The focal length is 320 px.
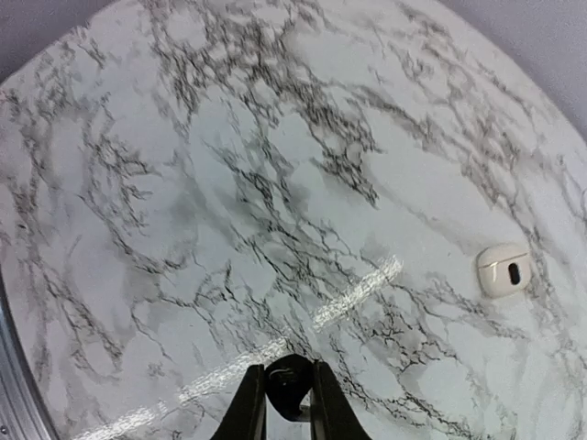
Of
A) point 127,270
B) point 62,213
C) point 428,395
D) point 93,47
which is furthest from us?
point 93,47

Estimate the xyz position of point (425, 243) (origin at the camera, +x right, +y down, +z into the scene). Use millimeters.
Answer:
(120, 22, 255)

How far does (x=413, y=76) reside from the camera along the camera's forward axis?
31.5cm

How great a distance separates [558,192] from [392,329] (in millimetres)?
251

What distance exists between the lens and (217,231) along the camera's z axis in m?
0.27

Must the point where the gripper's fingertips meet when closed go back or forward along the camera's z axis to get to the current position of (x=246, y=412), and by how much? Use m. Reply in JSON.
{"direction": "back", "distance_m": 0.028}

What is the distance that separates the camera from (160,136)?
30.4 cm

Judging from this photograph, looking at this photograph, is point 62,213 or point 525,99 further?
point 525,99

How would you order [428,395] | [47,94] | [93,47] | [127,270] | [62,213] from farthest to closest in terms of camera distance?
1. [93,47]
2. [47,94]
3. [62,213]
4. [127,270]
5. [428,395]

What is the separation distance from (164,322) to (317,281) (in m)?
0.13

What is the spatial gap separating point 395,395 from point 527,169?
0.27m

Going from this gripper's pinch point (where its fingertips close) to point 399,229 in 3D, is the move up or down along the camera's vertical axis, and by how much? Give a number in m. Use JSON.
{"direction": "up", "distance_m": 0.042}

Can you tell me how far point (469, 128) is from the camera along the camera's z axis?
0.954ft

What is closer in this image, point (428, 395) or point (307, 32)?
point (428, 395)

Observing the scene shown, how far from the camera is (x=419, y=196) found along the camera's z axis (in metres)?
0.27

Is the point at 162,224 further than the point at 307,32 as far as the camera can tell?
No

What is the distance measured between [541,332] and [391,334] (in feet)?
0.53

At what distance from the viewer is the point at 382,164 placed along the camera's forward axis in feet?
0.92

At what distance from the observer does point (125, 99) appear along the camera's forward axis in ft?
1.07

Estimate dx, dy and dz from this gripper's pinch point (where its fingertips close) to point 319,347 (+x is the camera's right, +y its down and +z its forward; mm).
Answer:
(26, 50, 139)

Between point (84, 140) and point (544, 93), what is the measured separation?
59.6 cm

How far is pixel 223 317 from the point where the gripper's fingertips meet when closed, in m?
0.16

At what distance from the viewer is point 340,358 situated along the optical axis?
0.750 ft

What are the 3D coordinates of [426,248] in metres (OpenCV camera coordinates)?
(0.122, 0.027, 0.253)

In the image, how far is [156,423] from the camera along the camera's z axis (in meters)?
0.21

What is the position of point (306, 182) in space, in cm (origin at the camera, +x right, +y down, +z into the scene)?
(1.9, -3.1, 27.8)

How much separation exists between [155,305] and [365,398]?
190mm
